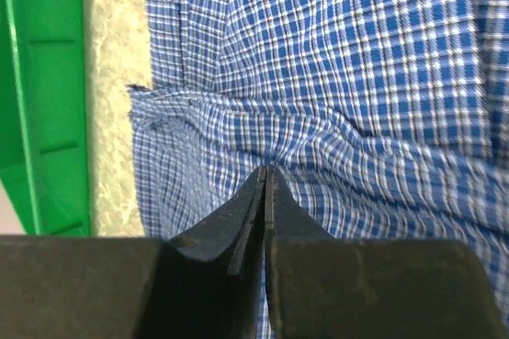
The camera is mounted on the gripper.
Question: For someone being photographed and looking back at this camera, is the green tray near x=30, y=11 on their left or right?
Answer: right

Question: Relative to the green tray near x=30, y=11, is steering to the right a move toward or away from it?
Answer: away from

